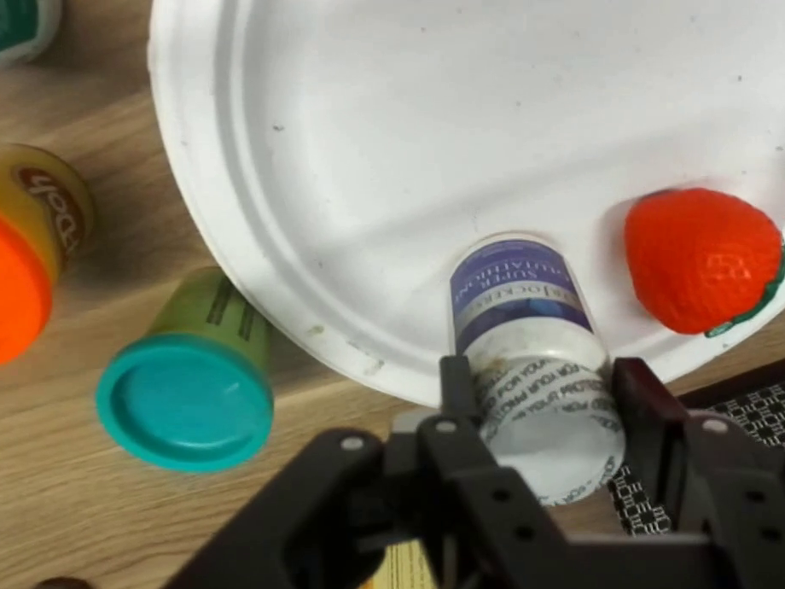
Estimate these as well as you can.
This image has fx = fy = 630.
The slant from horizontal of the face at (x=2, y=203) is 78°.
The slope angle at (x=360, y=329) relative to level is 23°.
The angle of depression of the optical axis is 57°.
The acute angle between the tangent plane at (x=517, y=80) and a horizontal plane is 0°.
